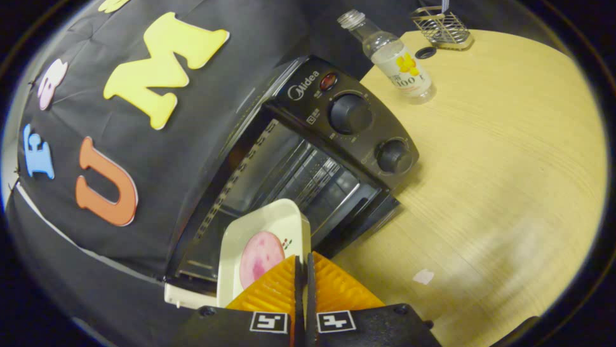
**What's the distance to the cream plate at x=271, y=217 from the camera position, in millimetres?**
Approx. 195 millimetres.

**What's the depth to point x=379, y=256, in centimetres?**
Approx. 21.8 centimetres.

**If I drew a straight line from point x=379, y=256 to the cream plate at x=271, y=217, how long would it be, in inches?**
Approx. 5.6 inches.

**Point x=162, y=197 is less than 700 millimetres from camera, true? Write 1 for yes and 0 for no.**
1

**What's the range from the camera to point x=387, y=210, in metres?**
Approx. 0.219 metres.

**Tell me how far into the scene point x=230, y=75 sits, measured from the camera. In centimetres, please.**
Approx. 44.3 centimetres.

